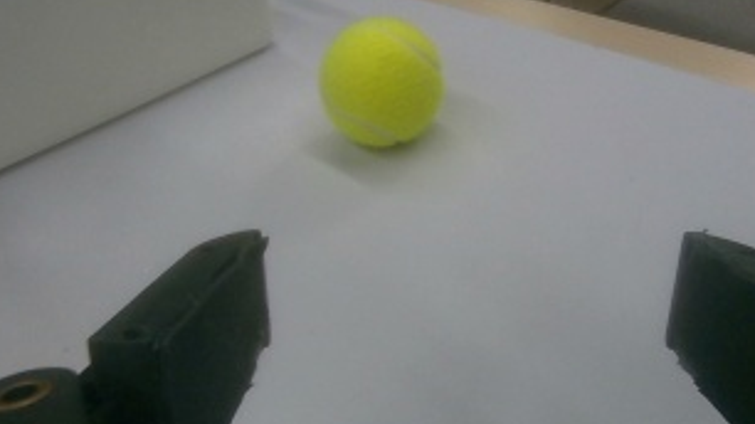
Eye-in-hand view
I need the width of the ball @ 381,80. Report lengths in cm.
6.3 cm.
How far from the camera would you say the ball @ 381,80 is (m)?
0.263 m.
